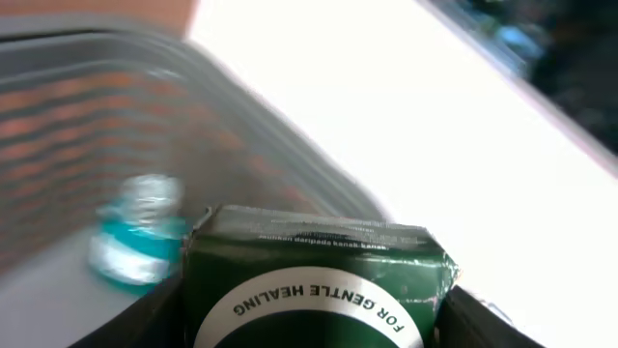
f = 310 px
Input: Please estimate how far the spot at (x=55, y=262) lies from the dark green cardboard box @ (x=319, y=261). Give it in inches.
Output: Roughly 15.2 in
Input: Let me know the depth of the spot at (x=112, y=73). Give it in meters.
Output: Roughly 0.250 m
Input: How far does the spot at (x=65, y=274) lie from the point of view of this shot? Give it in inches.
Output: Roughly 13.0 in
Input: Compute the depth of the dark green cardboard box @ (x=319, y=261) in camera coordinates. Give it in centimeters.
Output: Roughly 6.9 cm
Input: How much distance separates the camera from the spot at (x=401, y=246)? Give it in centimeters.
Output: Roughly 7.6 cm
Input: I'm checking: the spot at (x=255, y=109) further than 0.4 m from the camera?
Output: No
